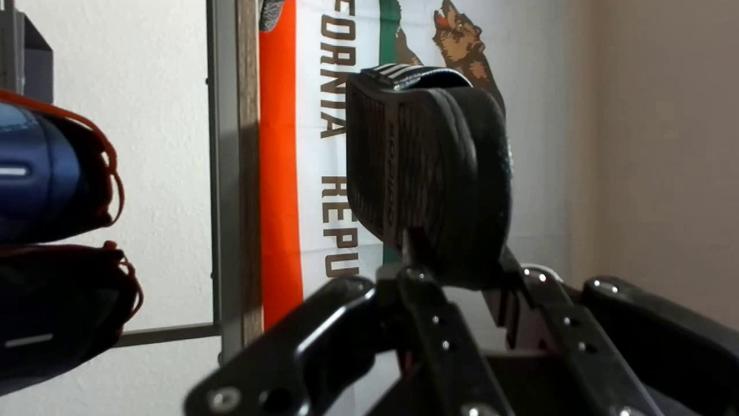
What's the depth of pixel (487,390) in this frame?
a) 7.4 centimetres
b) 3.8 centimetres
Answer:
a
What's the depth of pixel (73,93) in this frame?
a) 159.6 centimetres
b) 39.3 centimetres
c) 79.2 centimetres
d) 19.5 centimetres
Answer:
c
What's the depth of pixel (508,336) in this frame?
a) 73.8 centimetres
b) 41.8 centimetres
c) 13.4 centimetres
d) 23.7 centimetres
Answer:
c
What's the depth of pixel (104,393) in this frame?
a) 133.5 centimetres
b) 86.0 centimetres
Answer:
b
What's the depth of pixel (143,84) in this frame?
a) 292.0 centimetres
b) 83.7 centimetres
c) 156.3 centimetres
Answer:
b
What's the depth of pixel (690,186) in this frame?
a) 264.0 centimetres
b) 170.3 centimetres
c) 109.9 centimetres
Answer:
c
